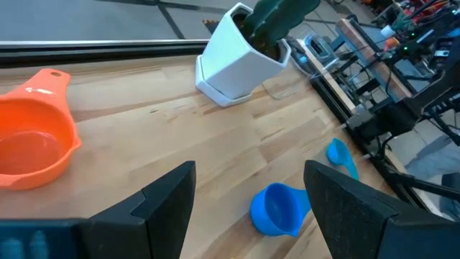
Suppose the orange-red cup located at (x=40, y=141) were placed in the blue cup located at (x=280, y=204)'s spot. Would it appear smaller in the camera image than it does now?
yes

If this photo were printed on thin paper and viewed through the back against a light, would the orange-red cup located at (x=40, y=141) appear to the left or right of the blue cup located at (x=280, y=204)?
right

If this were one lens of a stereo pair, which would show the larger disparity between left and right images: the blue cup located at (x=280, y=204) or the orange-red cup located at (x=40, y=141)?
the orange-red cup

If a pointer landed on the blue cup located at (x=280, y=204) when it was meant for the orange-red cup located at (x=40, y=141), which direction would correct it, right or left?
left

